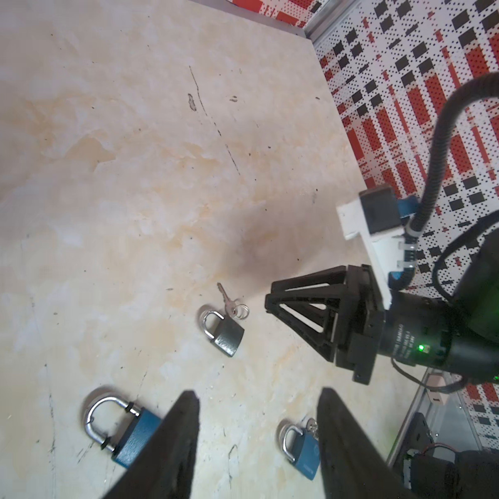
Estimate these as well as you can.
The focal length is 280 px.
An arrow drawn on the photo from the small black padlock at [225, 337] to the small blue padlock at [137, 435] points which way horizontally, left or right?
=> left
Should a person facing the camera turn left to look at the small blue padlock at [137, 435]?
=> no
